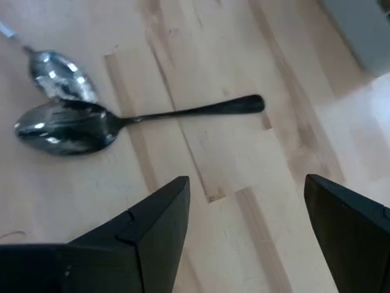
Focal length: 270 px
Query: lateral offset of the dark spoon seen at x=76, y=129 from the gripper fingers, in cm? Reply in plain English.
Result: The arm's lateral step to align the jaws with the dark spoon seen at x=76, y=129 is 12 cm to the left.
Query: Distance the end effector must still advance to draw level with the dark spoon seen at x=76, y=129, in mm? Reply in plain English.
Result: The dark spoon seen at x=76, y=129 lies ahead of the gripper tips, along the gripper axis, by 89 mm.
